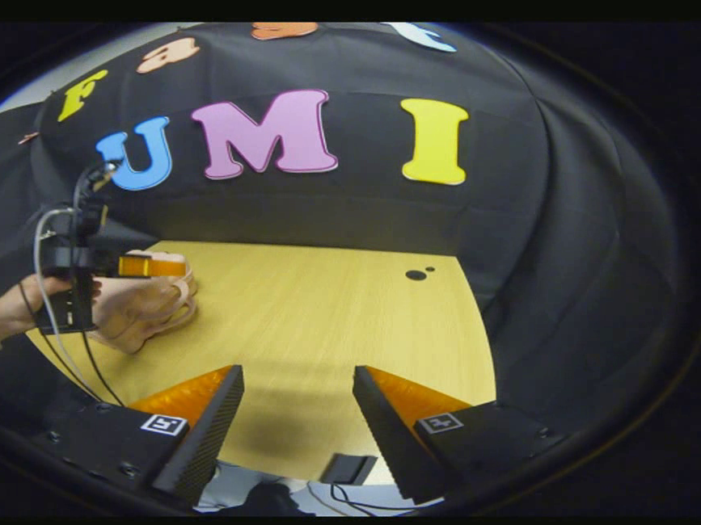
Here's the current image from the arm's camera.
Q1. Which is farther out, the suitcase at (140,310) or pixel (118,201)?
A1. Farther: pixel (118,201)

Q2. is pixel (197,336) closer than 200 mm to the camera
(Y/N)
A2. N

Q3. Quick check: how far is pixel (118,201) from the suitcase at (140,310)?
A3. It's about 675 mm.

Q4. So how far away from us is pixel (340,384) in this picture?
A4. The depth is 340 mm.

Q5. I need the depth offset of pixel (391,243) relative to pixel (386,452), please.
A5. Looks like 658 mm.

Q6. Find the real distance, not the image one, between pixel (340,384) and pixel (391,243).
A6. 503 mm

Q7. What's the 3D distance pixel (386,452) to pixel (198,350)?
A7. 428 mm

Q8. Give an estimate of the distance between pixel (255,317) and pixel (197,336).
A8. Estimated: 131 mm.

